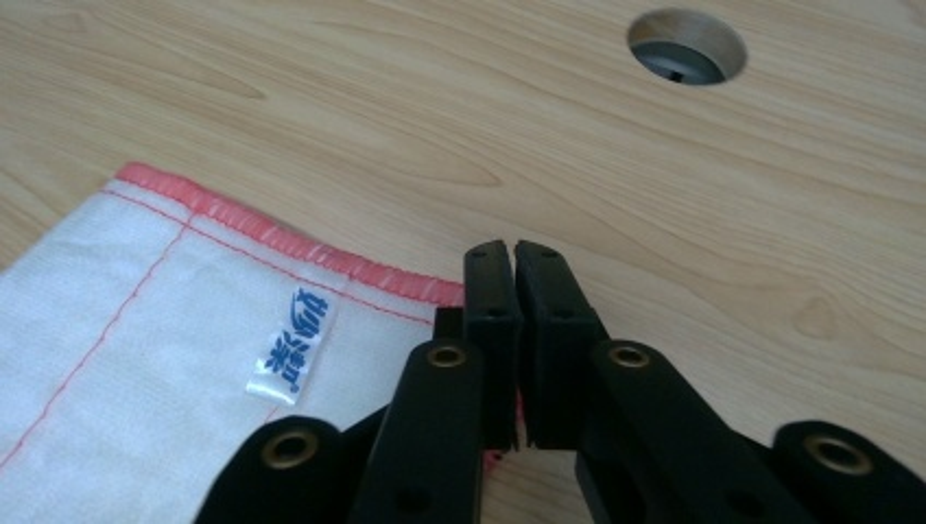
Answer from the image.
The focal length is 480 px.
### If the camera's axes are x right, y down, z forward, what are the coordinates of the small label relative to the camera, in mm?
[-49, 29, 131]

